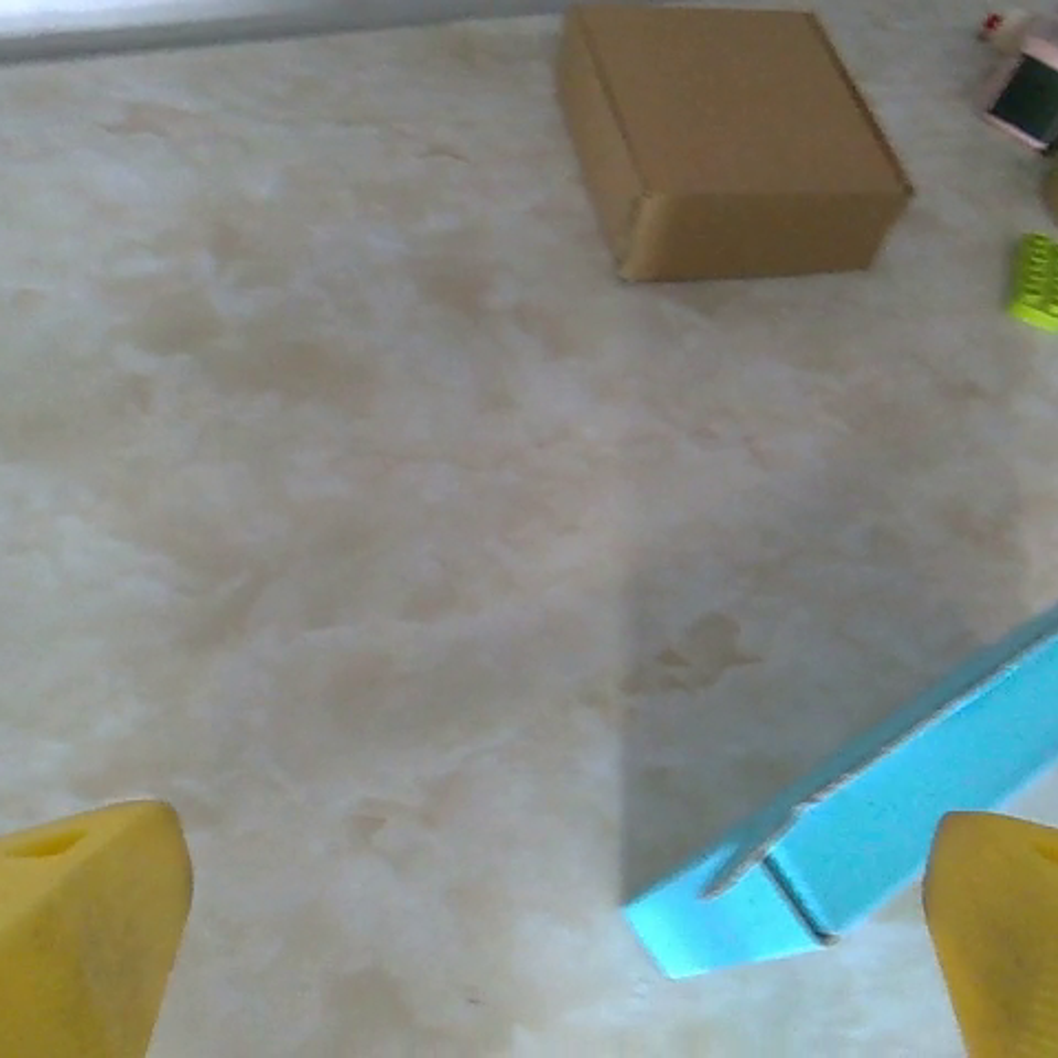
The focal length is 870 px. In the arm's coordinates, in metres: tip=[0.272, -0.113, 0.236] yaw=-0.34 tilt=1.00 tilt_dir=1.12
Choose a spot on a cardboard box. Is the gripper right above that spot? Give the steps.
Cardboard box: at (732, 148)
Spot straight below the gripper: (429, 981)
Error right in the picture ≈ 0.117 m
Error up in the picture ≈ 0.370 m
Picture right, in the arm's axes = (cos(yaw), sin(yaw)) = (cos(-0.34), sin(-0.34)) = (0.943, -0.333)
Picture up, in the arm's axes = (-sin(yaw), cos(yaw)) = (0.333, 0.943)
Move = error right × picture right + error up × picture up = 0.117 × (0.943, -0.333) + 0.370 × (0.333, 0.943) = (0.234, 0.310) m
Target = tip + move = (0.272, -0.113) + (0.234, 0.310) = (0.506, 0.197) m
Distance to move = √(0.234² + 0.310²) = 0.388 m
Lined up (within 0.02 m)? 0.388 ≥ 0.02, so no
